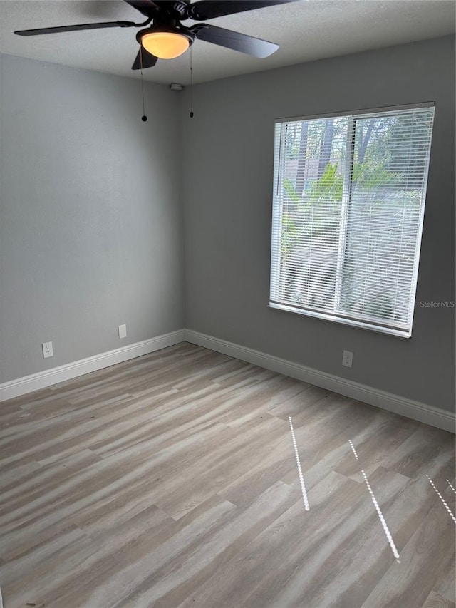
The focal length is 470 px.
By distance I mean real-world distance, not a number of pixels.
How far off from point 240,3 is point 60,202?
2.38m

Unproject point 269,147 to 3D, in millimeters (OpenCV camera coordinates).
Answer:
(332, -1250, 3715)

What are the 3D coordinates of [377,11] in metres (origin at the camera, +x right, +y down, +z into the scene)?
(0.75, -1.46, 2.33)

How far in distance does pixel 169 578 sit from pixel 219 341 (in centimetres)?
265

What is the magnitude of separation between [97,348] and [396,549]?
9.25ft

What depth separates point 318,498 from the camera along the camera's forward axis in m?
2.43

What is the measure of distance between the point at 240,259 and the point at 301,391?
1268 mm

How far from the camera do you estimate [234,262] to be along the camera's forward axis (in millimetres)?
4188

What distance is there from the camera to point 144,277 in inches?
170

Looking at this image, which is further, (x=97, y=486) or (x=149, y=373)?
(x=149, y=373)

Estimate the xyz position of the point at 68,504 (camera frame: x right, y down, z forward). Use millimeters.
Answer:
(-811, 1020, 2373)

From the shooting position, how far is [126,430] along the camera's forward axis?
3074mm

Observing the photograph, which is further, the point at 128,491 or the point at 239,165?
the point at 239,165

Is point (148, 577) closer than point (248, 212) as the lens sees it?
Yes

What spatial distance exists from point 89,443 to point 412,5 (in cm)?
298

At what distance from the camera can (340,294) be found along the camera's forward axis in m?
3.47

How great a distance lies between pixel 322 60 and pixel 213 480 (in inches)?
112

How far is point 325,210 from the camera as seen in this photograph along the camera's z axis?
345 centimetres

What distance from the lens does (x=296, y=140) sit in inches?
140

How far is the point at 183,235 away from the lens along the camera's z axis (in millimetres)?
4570

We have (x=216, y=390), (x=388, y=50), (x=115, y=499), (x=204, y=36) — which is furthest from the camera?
(x=216, y=390)

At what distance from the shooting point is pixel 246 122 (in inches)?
151

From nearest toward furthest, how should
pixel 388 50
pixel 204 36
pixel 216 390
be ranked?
pixel 204 36 → pixel 388 50 → pixel 216 390
